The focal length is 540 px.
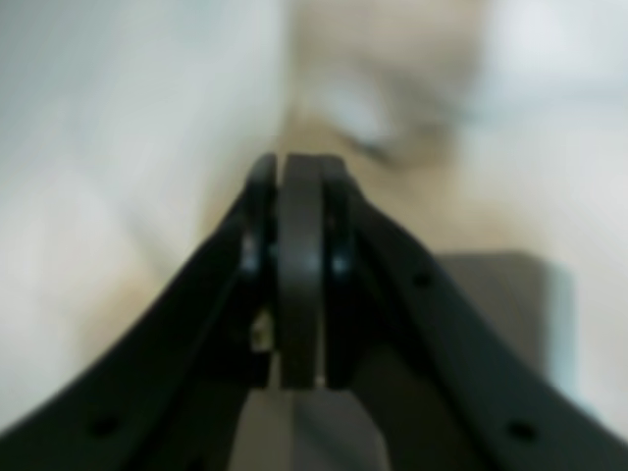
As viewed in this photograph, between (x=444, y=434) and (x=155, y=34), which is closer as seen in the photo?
(x=444, y=434)

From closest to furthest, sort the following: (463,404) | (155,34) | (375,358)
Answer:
1. (463,404)
2. (375,358)
3. (155,34)

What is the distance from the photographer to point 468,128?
10.3 centimetres

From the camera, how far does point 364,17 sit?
0.385 feet

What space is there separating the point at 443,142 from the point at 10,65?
0.161m

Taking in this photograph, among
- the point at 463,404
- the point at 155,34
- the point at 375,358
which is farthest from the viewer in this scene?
the point at 155,34

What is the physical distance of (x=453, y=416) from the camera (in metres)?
0.060

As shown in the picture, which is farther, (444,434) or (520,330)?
(520,330)

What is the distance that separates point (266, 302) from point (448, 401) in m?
0.043

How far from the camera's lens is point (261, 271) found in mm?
93

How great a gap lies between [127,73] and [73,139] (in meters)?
0.028

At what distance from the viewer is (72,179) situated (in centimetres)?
16.5

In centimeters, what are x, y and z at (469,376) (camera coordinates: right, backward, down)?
(1.9, -6.4, 1.7)

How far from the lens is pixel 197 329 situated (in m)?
0.072

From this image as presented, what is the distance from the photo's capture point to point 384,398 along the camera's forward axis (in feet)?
0.270

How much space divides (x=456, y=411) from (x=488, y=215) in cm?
4.9

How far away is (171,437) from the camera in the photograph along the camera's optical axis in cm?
6.0

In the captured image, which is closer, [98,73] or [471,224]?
[471,224]

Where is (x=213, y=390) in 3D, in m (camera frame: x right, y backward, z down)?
(-0.014, -0.074, 0.021)

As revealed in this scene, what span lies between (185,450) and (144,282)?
8.6 cm

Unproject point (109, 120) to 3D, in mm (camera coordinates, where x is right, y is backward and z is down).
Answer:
(-60, -158, -34)

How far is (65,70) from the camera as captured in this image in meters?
0.171
